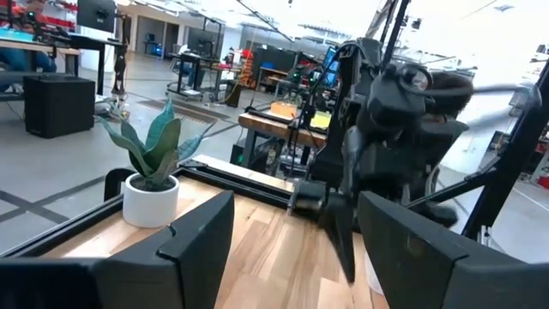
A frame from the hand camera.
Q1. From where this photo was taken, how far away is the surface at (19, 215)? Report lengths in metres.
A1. 1.69m

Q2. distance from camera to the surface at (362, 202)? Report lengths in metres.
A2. 0.10m

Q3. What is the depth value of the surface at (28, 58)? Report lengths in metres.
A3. 3.21m

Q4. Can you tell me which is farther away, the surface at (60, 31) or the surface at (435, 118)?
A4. the surface at (60, 31)

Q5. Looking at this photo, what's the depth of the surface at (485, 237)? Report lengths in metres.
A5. 0.60m

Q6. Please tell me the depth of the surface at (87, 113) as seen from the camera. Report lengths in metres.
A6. 3.16m

